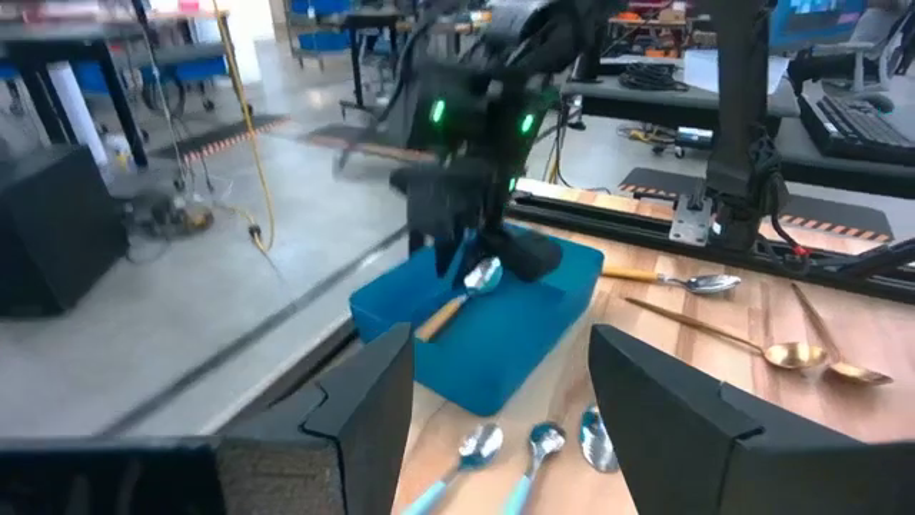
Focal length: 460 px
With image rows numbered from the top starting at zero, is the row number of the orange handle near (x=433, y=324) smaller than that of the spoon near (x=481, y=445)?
yes
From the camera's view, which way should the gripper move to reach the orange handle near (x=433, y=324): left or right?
left
